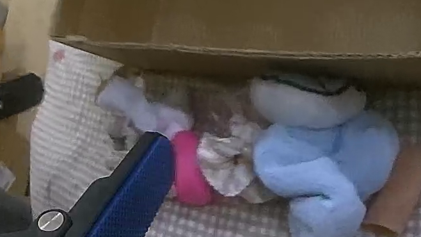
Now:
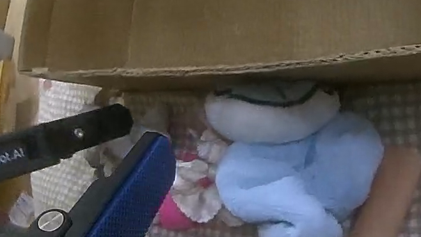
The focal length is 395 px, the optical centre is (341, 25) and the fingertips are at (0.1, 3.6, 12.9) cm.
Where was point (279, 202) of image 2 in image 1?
[319, 177]
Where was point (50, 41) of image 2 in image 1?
[85, 12]
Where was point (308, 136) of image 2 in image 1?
[335, 126]
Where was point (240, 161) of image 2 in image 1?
[278, 140]
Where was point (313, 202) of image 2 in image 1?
[347, 180]
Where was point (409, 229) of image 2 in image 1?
[418, 215]
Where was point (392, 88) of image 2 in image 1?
[409, 93]
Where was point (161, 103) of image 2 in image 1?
[185, 86]
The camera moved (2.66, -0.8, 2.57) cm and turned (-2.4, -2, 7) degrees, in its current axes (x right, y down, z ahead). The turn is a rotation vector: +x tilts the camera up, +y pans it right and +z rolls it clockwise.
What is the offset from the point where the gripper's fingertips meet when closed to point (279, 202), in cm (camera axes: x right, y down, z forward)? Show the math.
Match in image 1: (319, 177)
Lens distortion: too large to triangulate
Depth by eye ~ 13.9 cm
Right of the camera ~ -2.4 cm
Down from the camera ~ 6.8 cm
Offset = (right, down, depth) - fingertips = (-2.4, 6.8, 13.9) - (0.1, 3.6, 12.9) = (-2.5, 3.2, 1.0) cm
Between the fingers? no
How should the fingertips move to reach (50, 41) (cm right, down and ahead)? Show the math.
Match in image 1: (85, 12)
Lens distortion: too large to triangulate
Depth by eye ~ 22.3 cm
Right of the camera ~ -20.5 cm
Down from the camera ~ 1.1 cm
Offset = (right, down, depth) - fingertips = (-20.5, 1.1, 22.3) - (0.1, 3.6, 12.9) = (-20.6, -2.5, 9.4) cm
Between the fingers? no
